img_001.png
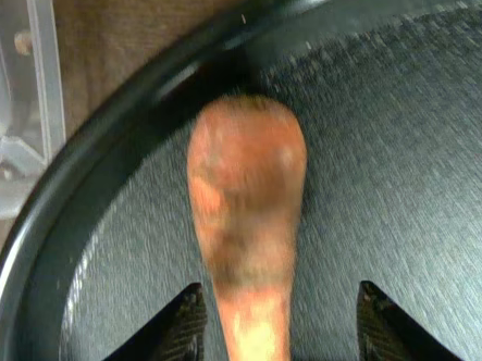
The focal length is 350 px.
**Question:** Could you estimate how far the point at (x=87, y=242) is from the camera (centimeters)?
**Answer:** 12.8cm

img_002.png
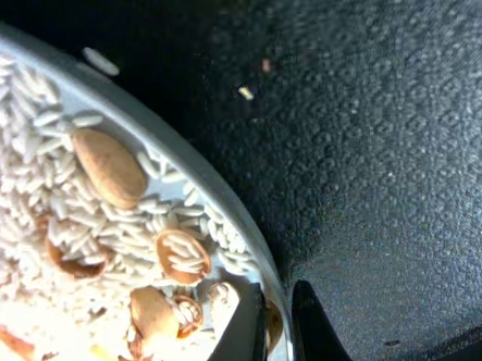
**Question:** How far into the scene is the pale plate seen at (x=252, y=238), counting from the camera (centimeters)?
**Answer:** 8.8cm

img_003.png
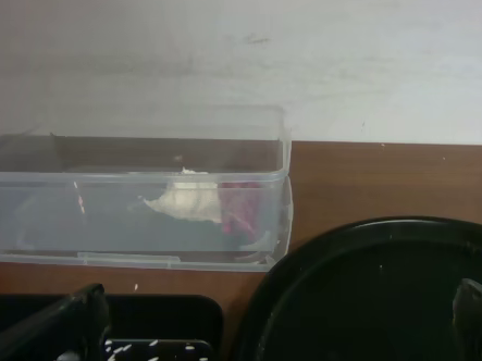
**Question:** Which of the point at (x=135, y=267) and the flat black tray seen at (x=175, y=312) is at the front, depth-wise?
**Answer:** The flat black tray seen at (x=175, y=312)

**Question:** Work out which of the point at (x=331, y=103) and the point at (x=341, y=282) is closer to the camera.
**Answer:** The point at (x=341, y=282)

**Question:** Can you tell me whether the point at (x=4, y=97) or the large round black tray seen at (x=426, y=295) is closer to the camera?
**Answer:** The large round black tray seen at (x=426, y=295)

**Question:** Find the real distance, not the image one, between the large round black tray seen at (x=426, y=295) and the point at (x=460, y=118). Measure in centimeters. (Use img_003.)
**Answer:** 39.9cm

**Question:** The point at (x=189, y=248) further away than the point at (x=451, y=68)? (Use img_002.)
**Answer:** Yep

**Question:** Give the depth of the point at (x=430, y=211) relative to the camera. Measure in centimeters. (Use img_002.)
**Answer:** 8.6cm

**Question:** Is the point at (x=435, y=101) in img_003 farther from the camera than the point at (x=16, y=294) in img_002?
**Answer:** Yep

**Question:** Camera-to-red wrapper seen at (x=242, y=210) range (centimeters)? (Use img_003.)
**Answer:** 32.5cm

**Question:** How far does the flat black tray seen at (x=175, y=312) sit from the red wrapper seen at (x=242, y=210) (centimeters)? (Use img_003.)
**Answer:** 10.2cm

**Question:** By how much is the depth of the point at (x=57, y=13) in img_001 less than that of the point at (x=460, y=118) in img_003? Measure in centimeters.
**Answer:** 45.7cm

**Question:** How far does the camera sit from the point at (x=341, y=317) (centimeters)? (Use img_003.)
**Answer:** 29.2cm

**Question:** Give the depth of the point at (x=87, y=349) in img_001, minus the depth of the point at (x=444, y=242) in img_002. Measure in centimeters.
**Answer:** 5.8cm

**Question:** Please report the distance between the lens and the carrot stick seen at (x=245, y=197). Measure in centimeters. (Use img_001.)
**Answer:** 9.1cm

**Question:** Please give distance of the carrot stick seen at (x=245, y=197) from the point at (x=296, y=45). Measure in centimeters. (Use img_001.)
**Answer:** 4.3cm

